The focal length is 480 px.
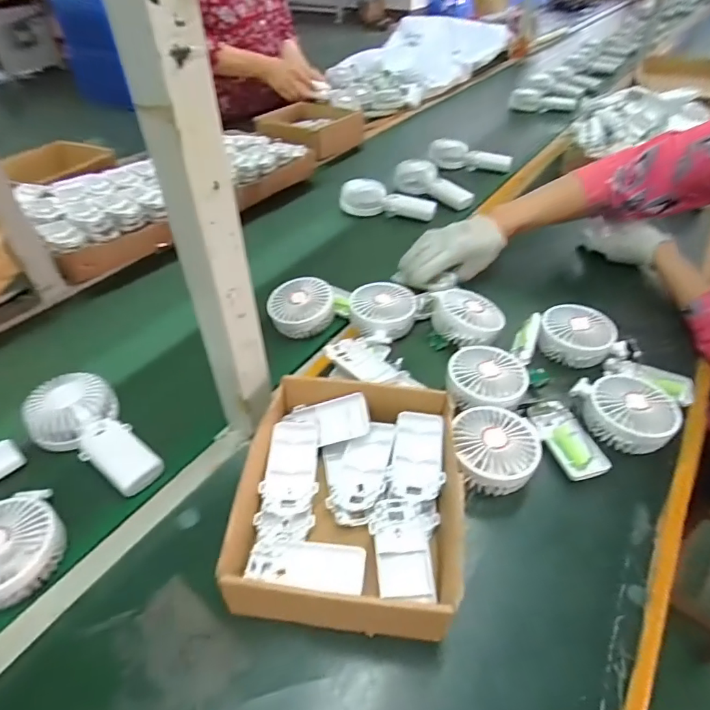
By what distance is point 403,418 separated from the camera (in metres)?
0.49

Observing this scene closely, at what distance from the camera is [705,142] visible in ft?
2.04

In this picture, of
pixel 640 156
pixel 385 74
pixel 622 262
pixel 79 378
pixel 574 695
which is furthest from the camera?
pixel 385 74

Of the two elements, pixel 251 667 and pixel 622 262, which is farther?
pixel 622 262

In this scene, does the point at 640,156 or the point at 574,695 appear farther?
the point at 640,156

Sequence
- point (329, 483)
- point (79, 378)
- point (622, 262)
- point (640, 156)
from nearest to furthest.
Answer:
point (329, 483) → point (79, 378) → point (640, 156) → point (622, 262)

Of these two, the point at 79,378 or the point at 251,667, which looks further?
the point at 79,378

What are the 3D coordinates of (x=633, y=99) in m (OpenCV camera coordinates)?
(0.592, -0.544, 1.017)

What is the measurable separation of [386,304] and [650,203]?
1.410 feet

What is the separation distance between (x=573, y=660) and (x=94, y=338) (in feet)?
2.27

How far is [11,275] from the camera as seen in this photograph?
0.67 meters

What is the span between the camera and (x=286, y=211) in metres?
0.91

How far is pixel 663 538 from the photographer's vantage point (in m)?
0.44

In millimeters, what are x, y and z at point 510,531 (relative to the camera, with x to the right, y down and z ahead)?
(145, 165, 445)

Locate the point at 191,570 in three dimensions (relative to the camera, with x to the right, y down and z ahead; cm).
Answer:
(-14.2, 18.7, 41.3)

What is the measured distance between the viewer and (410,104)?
1357 millimetres

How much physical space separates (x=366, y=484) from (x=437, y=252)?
0.37 m

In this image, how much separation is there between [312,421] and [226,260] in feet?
0.64

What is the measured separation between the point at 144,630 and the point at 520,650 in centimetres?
29.6

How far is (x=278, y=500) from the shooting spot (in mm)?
446

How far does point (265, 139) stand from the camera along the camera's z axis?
103.6cm

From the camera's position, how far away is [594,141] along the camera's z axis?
0.97 metres

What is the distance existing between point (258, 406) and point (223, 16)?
113.0 cm
